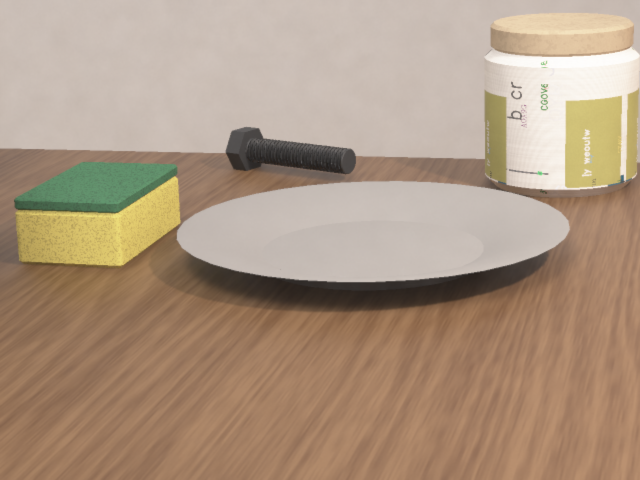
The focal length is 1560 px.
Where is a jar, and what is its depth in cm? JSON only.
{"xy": [561, 104], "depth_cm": 87.1}
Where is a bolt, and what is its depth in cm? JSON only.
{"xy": [284, 154], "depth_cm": 96.2}
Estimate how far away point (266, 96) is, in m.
3.51
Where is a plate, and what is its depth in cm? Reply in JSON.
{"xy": [373, 233], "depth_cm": 81.3}
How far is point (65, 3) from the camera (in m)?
3.42
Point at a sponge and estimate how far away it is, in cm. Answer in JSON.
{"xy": [97, 214], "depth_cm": 77.3}
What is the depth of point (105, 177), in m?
0.82
